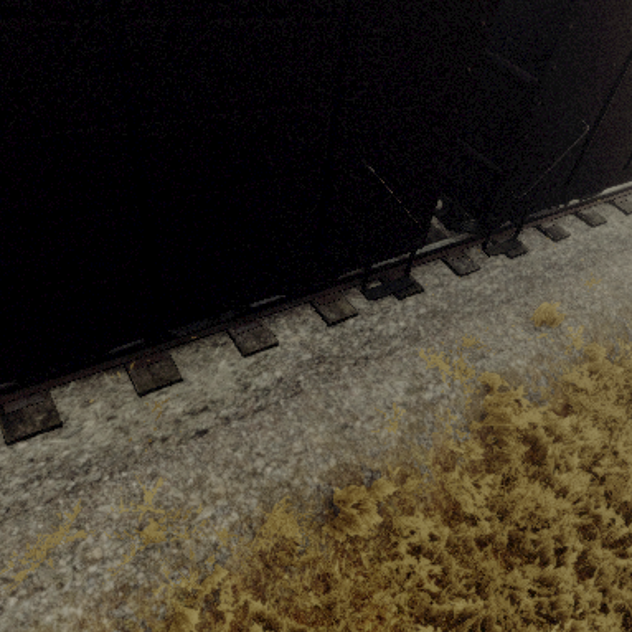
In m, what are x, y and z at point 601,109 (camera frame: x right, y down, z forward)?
(3.12, -2.24, 5.41)

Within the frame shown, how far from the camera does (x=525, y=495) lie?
4.82 m

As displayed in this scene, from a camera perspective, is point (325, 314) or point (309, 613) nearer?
point (309, 613)

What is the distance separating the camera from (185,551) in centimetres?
437

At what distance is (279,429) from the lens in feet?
17.0

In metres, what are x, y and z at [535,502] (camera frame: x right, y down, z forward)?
(2.12, 1.79, 4.80)

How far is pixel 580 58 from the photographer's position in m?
4.64

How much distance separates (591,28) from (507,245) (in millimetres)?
2410

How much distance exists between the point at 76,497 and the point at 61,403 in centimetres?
88

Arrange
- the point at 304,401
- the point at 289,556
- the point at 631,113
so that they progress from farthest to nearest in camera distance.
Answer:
the point at 631,113
the point at 304,401
the point at 289,556

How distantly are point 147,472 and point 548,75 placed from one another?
500 cm

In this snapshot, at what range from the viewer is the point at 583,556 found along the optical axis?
16.3 ft

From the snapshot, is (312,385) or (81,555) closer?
(81,555)

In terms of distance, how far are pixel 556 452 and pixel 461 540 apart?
5.12 feet

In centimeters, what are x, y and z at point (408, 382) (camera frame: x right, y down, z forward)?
(105, 74, 573)

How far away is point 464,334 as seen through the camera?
20.9 feet

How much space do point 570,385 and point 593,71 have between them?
3587 millimetres

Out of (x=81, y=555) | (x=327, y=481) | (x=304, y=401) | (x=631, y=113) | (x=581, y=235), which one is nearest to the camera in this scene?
(x=81, y=555)

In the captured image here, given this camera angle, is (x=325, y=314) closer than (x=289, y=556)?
No

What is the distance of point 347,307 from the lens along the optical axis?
20.2 feet

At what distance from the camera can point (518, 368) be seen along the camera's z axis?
6124 millimetres

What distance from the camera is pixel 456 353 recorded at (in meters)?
6.11

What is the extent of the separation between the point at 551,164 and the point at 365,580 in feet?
15.4
